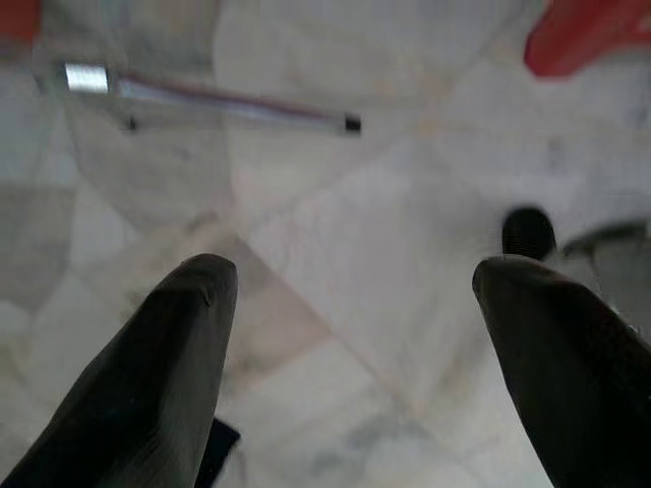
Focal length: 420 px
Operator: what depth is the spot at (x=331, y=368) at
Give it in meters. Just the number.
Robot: 0.702
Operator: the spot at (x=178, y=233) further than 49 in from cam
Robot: No.
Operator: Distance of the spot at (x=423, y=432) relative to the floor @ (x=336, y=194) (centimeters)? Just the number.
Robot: 41.4
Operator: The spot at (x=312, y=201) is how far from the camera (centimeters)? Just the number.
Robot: 67.0
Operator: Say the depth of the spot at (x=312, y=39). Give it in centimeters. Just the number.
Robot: 63.6
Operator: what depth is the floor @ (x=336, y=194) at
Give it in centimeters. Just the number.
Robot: 66.0
